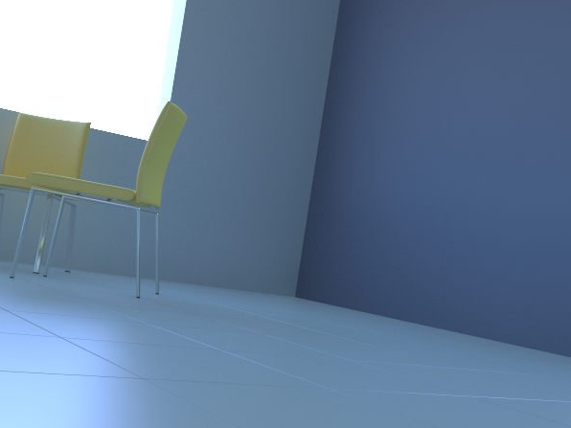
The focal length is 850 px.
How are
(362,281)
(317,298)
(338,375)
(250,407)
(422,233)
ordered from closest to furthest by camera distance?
(250,407), (338,375), (422,233), (362,281), (317,298)

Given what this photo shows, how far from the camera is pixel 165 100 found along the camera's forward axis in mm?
4528

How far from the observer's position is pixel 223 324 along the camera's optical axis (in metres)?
2.44

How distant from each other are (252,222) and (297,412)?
141 inches

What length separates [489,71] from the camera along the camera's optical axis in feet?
13.0

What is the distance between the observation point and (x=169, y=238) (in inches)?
177

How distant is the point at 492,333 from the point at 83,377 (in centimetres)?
275

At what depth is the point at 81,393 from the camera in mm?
1102

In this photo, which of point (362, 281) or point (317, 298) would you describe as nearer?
point (362, 281)

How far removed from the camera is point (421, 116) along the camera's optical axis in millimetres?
4293

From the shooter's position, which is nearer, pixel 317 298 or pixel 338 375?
pixel 338 375

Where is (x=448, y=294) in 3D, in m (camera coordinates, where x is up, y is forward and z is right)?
(-0.37, 3.94, 0.76)

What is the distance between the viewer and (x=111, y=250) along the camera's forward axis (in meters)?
4.32

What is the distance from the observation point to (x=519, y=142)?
3.73 m

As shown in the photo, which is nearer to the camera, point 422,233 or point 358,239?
point 422,233

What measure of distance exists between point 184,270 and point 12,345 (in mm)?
3135

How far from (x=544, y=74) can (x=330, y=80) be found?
5.22 feet

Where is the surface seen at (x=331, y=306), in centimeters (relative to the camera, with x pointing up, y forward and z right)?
(-49, 447, 24)

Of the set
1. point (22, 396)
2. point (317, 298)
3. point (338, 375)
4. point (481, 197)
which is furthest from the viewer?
point (317, 298)

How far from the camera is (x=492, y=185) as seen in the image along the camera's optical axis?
3820 millimetres

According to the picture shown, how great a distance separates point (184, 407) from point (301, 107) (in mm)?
3923

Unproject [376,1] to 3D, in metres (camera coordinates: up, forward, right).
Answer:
(1.18, 4.76, 0.50)

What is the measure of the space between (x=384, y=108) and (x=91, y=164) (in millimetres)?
1560
